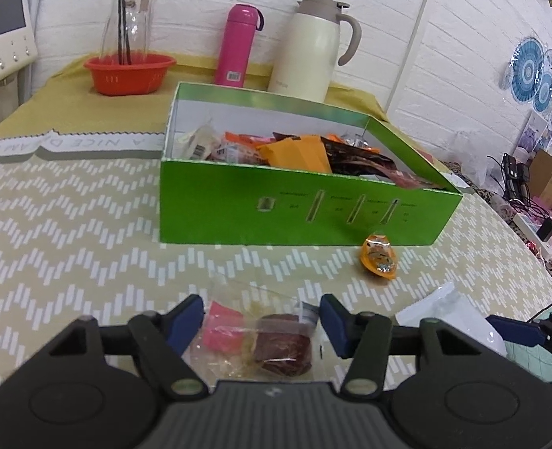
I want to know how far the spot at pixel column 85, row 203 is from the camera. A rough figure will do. ~22 cm.
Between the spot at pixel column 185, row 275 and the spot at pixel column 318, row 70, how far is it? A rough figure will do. ~54 cm.
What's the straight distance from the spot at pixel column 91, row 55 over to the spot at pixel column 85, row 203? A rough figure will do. ~52 cm.
